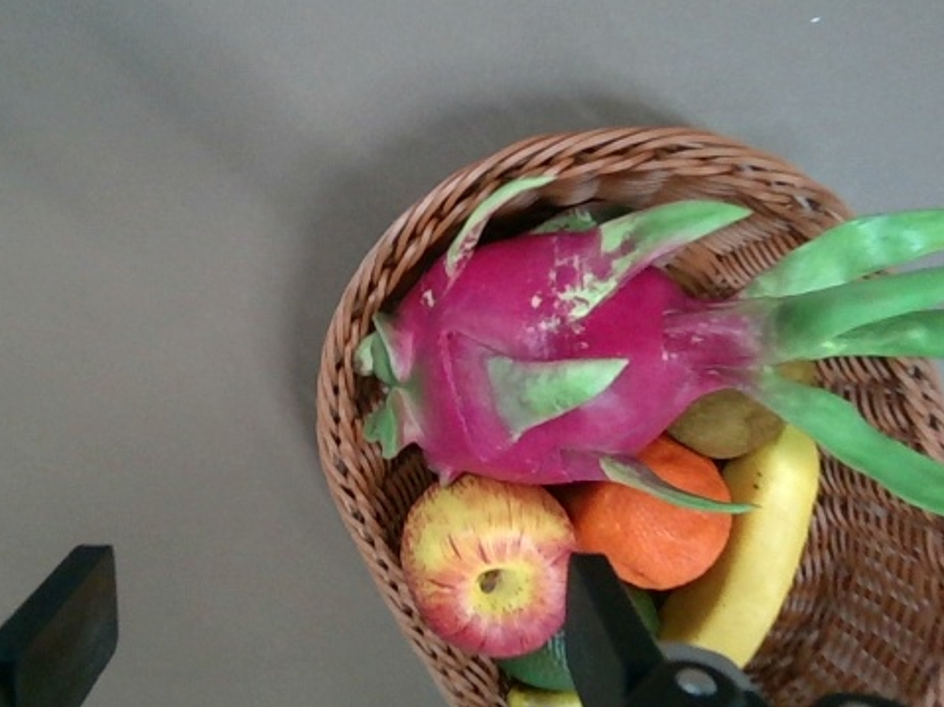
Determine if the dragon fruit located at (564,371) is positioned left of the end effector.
no
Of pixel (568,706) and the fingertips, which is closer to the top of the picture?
the fingertips
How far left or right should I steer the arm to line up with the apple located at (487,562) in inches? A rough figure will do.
2 in right
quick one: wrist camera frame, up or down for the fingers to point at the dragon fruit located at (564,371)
up
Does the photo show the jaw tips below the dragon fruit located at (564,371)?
yes
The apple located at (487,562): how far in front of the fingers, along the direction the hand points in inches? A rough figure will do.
approximately 5 in
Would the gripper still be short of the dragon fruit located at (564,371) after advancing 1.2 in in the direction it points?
yes
